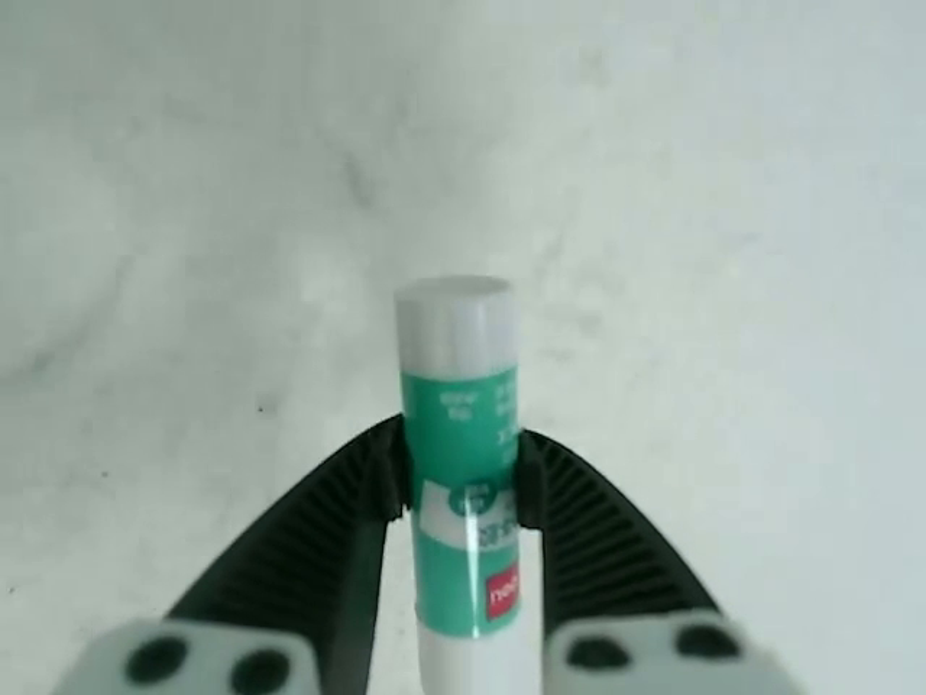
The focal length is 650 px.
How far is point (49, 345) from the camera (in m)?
0.157
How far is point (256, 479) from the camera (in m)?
0.177
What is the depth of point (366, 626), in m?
0.099
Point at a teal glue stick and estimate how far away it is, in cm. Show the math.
Location: (457, 351)
Endpoints: (412, 488), (512, 484)
Apparent span = √((512 − 412)² + (488 − 484)²) = 100 px
Real span ≈ 1.9 cm
Depth = focal length × real span / apparent span = 650 × 1.9 / 100 = 12.3 cm
